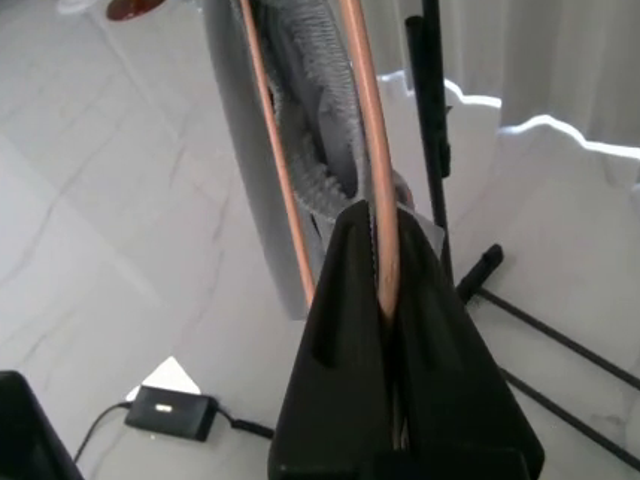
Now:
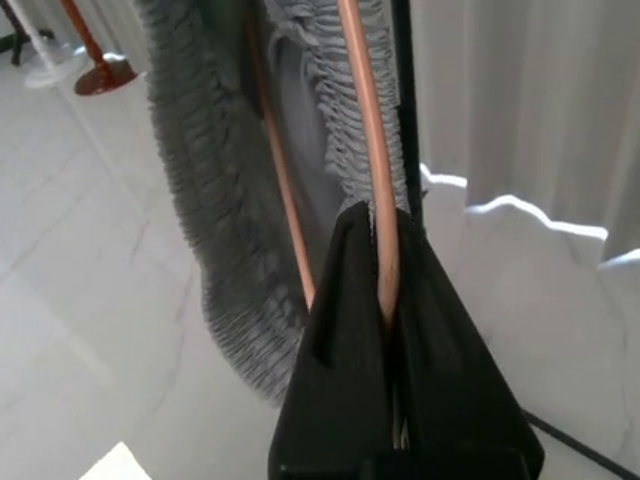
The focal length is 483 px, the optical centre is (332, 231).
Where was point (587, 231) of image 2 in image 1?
[623, 152]
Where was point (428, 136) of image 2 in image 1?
[461, 51]
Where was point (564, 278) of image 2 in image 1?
[596, 200]
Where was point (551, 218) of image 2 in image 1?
[587, 138]
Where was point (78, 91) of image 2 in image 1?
[110, 16]
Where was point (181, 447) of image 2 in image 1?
[222, 353]
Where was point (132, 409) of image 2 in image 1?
[177, 319]
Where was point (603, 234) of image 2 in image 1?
out of view
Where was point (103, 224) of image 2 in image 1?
[142, 150]
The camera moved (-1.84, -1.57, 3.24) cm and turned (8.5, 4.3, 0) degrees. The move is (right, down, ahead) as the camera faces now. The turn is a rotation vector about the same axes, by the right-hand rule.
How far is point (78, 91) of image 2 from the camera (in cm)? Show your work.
Match in image 1: (110, 16)
Lens distortion: small
Without the rotation = (110, 16) rotated by (-8.5, -4.3, 0) degrees = (78, 91)
Shift in x = 78 - 78 = 0 px, too small to triangulate
Depth: about 267.9 cm
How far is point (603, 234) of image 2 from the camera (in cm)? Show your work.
Match in image 1: out of view, so can't triangulate
Depth: about 131.2 cm
